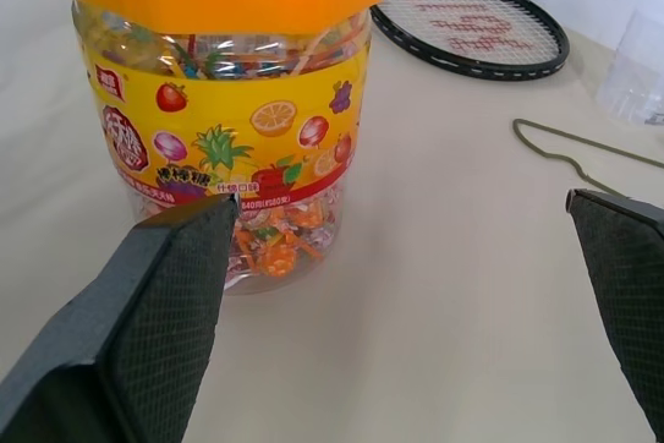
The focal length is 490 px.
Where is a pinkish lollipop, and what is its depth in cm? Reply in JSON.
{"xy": [173, 148], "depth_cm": 23.2}
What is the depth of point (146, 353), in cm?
6.3
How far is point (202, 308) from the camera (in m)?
0.083
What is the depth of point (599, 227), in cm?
9.2
